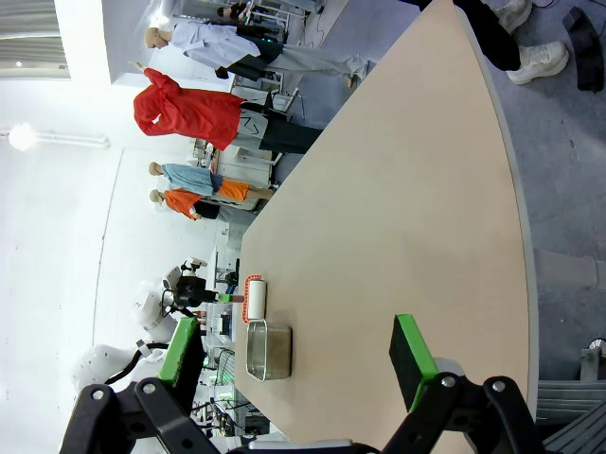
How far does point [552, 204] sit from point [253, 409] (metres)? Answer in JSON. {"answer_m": 2.05}
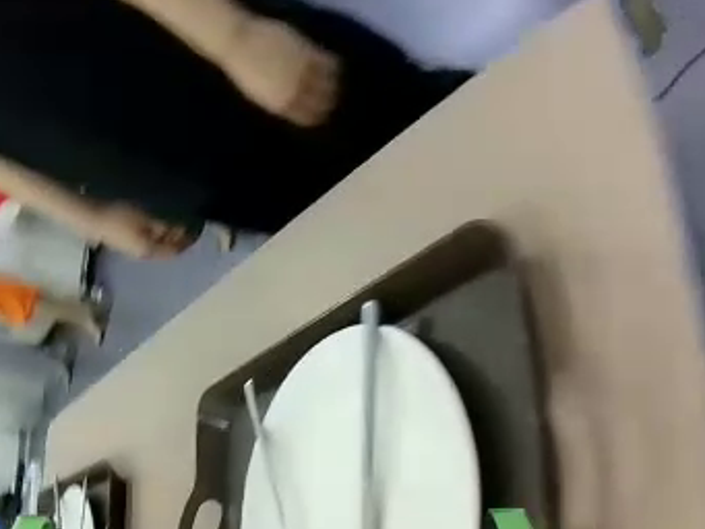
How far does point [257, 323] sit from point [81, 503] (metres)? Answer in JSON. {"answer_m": 0.47}
